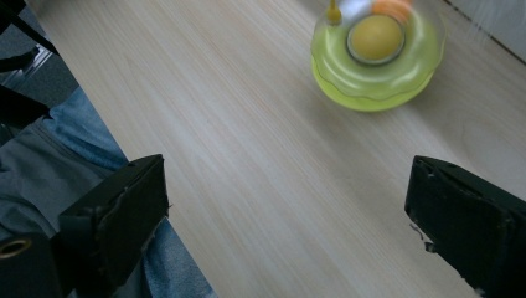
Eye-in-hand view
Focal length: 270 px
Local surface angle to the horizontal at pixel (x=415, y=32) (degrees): 7 deg
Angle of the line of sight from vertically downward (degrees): 17 deg
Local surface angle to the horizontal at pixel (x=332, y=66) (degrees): 17 deg
